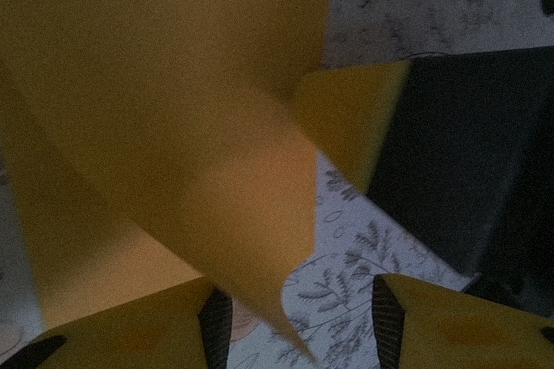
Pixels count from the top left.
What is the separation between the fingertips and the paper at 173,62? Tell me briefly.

Right now, the paper at 173,62 is 0.067 m from the gripper tips.

